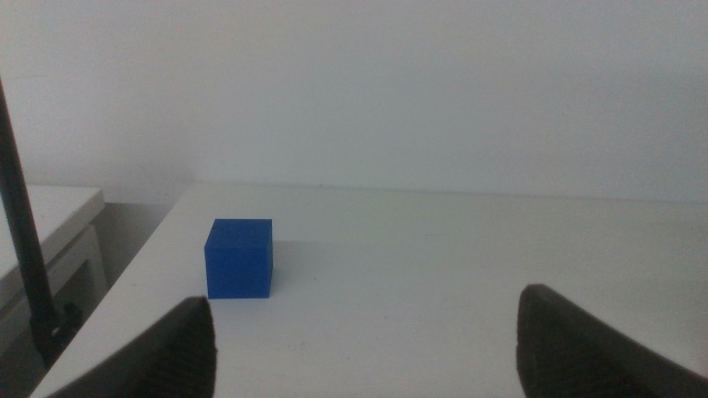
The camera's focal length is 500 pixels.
Give me the depth of the dark vertical pole at 16,199. (Unit: m) A rough figure will do.
0.42 m
Before the grasp: does the blue cube at 239,242 fit within a 0.037 m grip aperture? Return a boolean.
False
Give the depth of the blue cube at 239,242 relative to the camera. (Unit: m) A rough figure will do.
0.42 m
